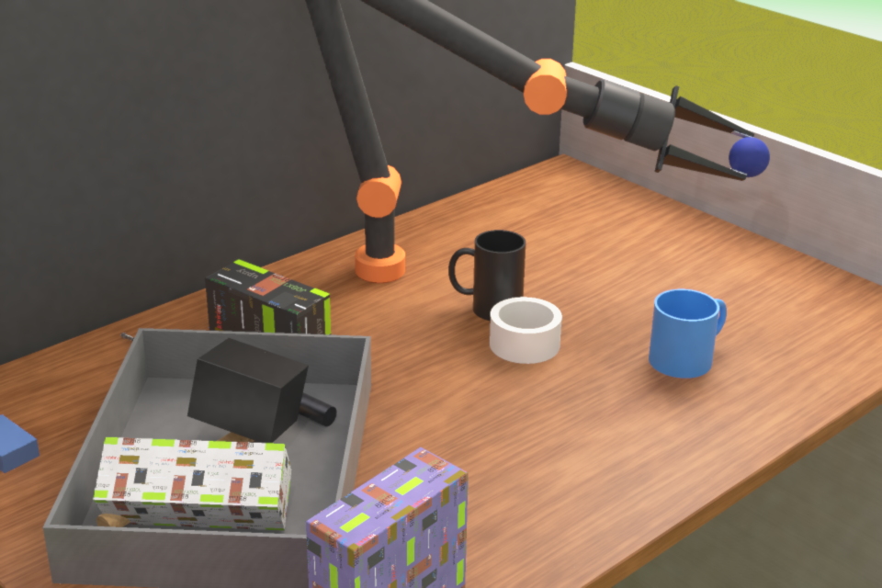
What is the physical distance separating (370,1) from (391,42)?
0.266 meters

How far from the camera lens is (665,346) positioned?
5.705ft

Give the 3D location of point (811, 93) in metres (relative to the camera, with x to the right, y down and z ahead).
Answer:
(1.496, -0.810, 5.310)

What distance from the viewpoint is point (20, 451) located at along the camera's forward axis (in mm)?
1558

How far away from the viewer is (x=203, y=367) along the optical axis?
4.987 feet

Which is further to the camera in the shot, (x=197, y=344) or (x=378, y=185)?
(x=378, y=185)

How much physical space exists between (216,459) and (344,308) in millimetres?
505

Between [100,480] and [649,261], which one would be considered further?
[649,261]

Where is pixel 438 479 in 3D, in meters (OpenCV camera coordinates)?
(-0.002, 0.171, 1.212)

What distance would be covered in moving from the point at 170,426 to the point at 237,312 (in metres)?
0.212

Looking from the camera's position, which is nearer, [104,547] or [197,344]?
[104,547]

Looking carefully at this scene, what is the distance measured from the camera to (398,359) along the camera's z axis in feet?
5.845

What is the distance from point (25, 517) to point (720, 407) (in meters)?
0.860

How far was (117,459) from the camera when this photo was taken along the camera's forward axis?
4.708 ft

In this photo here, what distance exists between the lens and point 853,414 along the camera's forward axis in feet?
5.585

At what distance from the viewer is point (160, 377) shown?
5.674 feet

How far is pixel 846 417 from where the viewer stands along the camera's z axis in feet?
5.550

